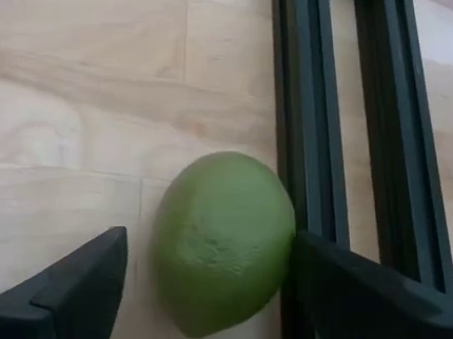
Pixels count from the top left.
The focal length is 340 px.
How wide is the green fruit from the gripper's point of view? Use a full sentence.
Edge to edge, the green fruit spans 4.9 cm.
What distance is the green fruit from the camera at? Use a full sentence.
Measured from the camera, the green fruit is 10.2 cm away.
